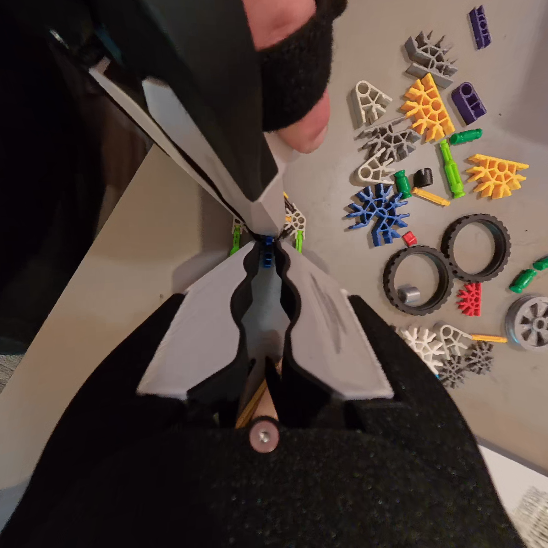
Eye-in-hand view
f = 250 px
**Question:** Where along the depth axis is the surface at (430,58), counting from the camera? No need to be exact.
**Answer:** Roughly 16cm.

**Question:** Where along the depth axis is the surface at (30,483), counting from the camera? No need to be exact.
**Answer:** Roughly 5cm.

**Question:** Where along the depth axis is the surface at (19,358), counting from the camera? No need to be exact.
**Answer:** Roughly 80cm.

**Question:** Where along the depth axis is the surface at (322,111), counting from the camera? No need to be exact.
**Answer:** Roughly 9cm.

**Question:** Where along the depth axis is the surface at (435,342), counting from the camera? No need to be exact.
**Answer:** Roughly 17cm.

**Question:** Where along the depth axis is the surface at (311,326), counting from the camera? No need to be exact.
**Answer:** Roughly 8cm.

